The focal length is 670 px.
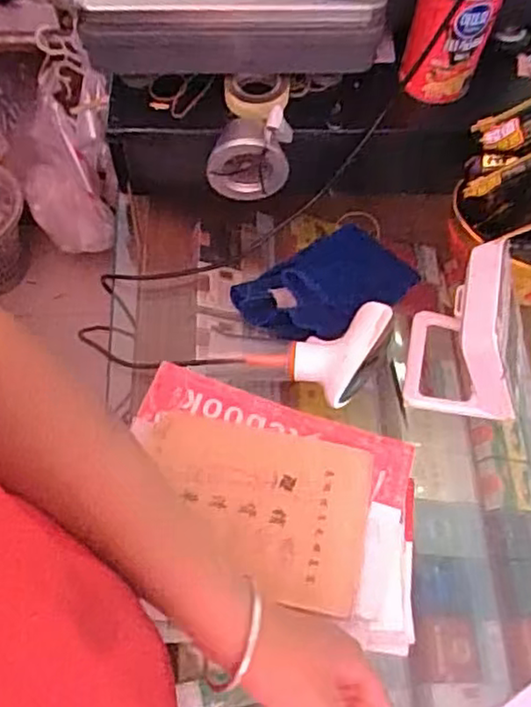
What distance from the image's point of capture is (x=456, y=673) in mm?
631

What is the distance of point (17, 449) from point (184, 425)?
21.6cm

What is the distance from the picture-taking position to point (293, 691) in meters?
0.369

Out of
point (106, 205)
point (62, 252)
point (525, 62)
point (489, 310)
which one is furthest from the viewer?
point (62, 252)

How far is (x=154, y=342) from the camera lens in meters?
0.728

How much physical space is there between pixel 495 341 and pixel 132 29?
1.273 feet

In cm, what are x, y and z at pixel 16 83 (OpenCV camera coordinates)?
(-56.9, -61.6, 149.3)

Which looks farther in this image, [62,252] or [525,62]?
[62,252]

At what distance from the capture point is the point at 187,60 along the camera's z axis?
58.3 cm

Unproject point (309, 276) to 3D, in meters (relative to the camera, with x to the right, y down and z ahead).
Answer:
(0.041, -0.072, 0.631)

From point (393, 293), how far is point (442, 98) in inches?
7.32

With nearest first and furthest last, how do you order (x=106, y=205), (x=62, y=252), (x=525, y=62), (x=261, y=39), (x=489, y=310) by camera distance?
(x=489, y=310) → (x=261, y=39) → (x=525, y=62) → (x=106, y=205) → (x=62, y=252)

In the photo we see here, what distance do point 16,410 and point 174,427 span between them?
0.215 m

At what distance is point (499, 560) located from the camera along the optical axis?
2.432ft

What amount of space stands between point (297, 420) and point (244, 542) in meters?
0.109

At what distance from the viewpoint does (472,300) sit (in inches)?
19.81

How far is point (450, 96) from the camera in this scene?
2.051ft

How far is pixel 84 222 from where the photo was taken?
1.536 m

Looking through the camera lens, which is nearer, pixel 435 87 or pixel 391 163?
pixel 435 87

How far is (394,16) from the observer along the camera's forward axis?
0.629 m

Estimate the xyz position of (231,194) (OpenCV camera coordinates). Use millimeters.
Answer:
(-33, -150, 627)

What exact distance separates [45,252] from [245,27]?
4.023 ft

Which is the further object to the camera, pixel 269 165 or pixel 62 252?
pixel 62 252
